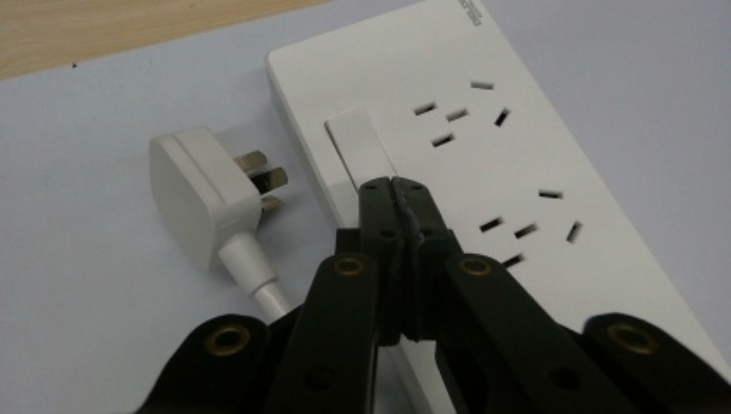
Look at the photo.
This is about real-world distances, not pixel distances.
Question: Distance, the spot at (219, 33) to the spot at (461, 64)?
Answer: 10.1 cm

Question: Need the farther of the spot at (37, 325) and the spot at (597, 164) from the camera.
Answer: The spot at (597, 164)

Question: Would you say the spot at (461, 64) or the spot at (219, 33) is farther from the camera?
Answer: The spot at (219, 33)

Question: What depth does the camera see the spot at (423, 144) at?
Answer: 12.2 cm

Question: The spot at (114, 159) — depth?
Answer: 13.8 cm

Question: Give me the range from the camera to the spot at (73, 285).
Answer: 12.4 cm

